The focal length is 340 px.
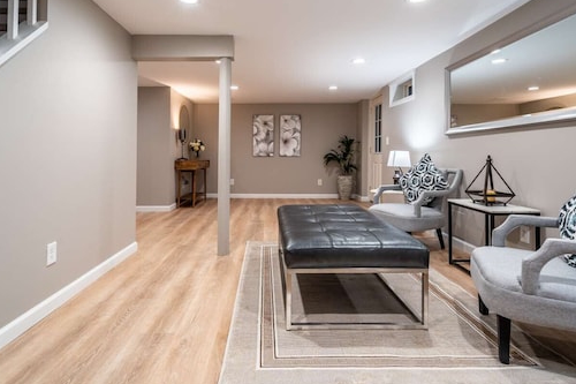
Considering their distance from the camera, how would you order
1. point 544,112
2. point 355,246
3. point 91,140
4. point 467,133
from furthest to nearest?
point 467,133 → point 91,140 → point 544,112 → point 355,246

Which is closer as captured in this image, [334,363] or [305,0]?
[334,363]

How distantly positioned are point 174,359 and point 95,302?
1.00 meters

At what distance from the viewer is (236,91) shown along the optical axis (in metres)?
6.12

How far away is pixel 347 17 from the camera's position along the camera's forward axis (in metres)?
2.76

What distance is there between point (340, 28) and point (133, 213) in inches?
104

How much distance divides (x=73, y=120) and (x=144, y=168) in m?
3.66

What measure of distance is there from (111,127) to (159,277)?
4.27ft

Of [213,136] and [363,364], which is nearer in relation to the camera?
[363,364]

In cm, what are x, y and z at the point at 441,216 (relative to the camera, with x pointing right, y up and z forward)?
(150, -23, 320)

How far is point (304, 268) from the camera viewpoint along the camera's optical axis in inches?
72.9

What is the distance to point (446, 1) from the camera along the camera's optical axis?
7.87 feet

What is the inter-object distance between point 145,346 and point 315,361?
2.76 feet

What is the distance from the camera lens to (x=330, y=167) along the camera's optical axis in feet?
24.9

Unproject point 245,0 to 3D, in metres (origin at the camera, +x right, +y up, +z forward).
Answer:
(-0.31, 1.45, 2.54)

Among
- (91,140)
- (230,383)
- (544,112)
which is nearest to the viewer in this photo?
(230,383)

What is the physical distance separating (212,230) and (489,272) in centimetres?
350

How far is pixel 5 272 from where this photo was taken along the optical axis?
189 centimetres

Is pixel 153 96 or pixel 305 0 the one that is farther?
pixel 153 96

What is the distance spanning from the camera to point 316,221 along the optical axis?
8.08 ft

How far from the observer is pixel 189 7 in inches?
106

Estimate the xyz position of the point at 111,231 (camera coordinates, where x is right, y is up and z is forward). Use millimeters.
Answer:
(-1461, -318, 3017)

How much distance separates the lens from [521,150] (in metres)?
2.48
